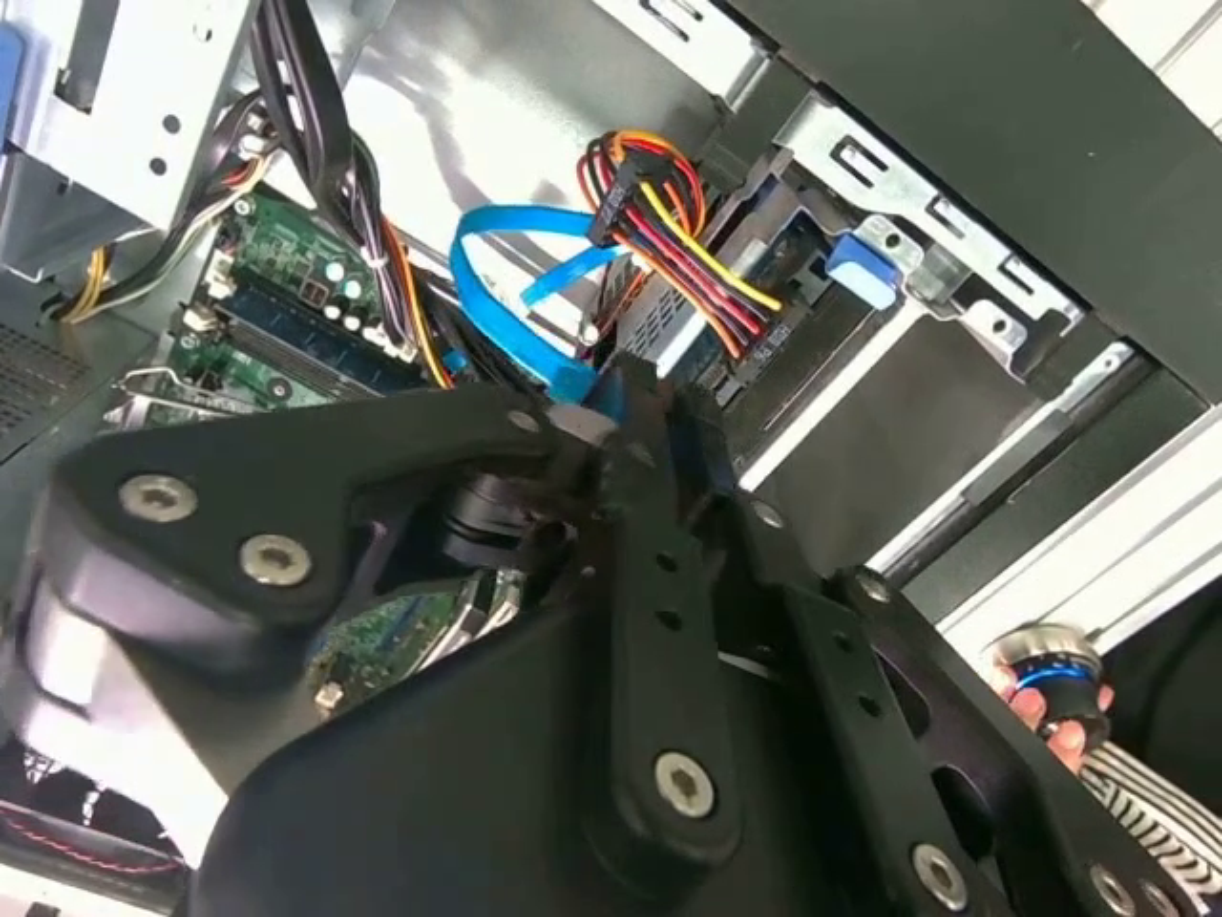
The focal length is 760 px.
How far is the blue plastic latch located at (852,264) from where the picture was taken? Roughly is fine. 7 in
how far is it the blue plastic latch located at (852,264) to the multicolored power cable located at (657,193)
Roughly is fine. 2 in
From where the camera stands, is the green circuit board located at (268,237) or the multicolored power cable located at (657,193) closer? the multicolored power cable
